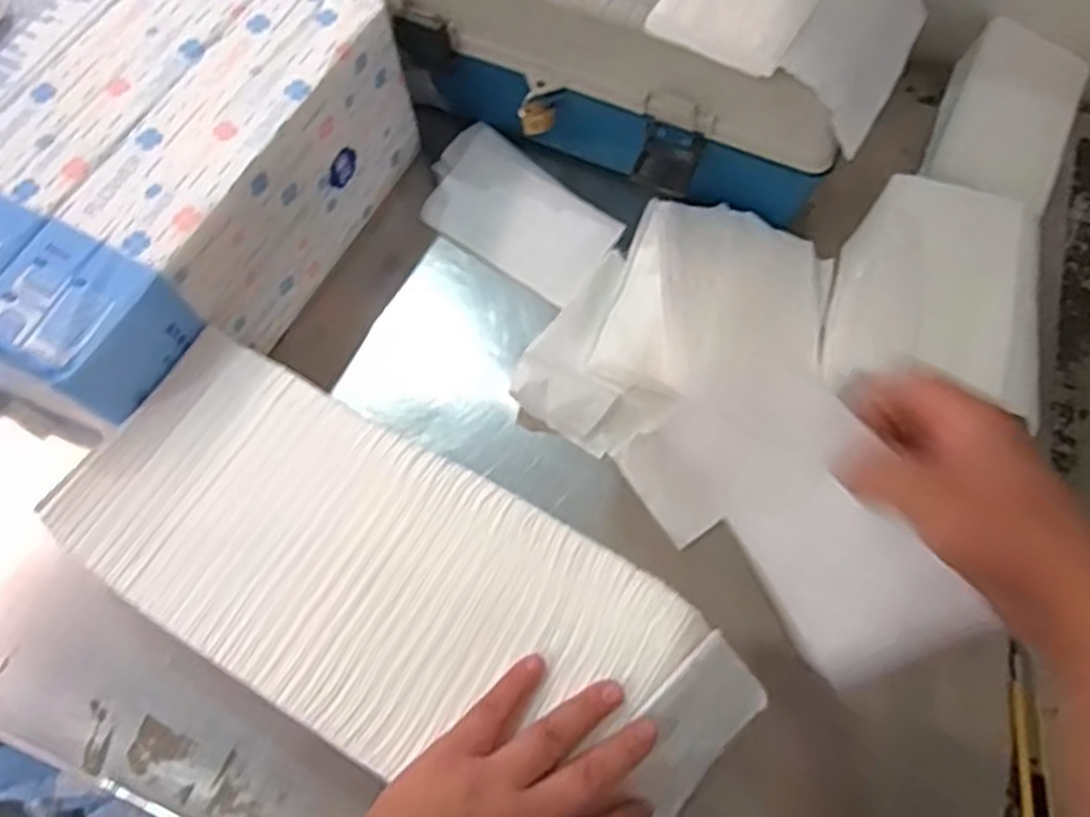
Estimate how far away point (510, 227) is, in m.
0.667
